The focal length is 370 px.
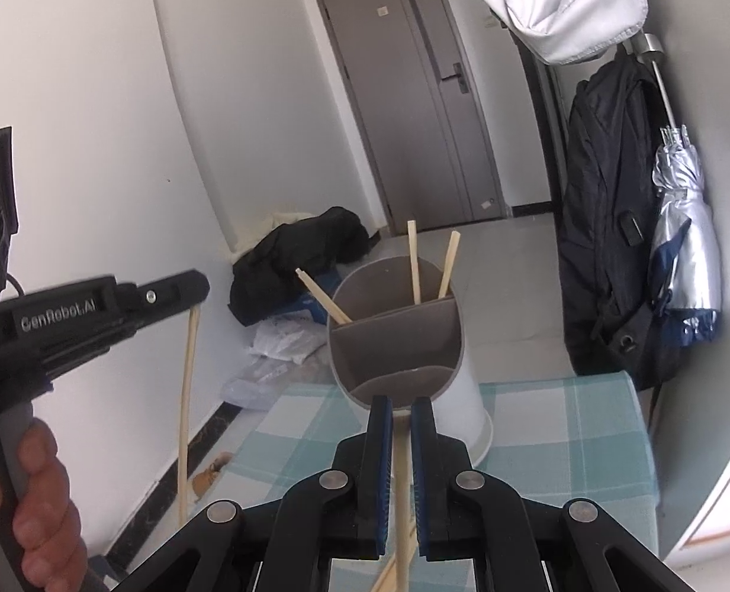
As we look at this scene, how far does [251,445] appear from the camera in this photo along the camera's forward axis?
0.41 metres

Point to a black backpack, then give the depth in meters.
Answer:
(605, 235), 0.327 meters

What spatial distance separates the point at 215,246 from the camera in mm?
1262

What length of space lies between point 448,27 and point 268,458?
2422 millimetres

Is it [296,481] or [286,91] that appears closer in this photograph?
[296,481]

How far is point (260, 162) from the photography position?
1556 mm

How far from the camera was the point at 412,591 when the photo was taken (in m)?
0.20

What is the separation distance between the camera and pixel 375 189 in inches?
99.16

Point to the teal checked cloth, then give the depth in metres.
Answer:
(558,436), 0.279 metres

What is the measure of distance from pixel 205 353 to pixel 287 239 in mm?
482

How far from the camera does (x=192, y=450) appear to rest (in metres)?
1.02

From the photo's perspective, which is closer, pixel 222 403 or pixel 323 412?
pixel 323 412

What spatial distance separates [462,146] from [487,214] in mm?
492

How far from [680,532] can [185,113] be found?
5.799 feet

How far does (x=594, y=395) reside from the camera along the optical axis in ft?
0.99

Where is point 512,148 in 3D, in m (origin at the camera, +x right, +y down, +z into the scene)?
(0.911, -0.955, 2.049)

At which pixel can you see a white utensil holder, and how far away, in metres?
(466, 406), 0.266 metres

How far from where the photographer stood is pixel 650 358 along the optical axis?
34.5 centimetres

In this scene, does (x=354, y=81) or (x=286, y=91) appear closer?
(x=286, y=91)

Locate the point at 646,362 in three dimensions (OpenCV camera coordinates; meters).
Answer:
(0.349, 0.081, 0.351)
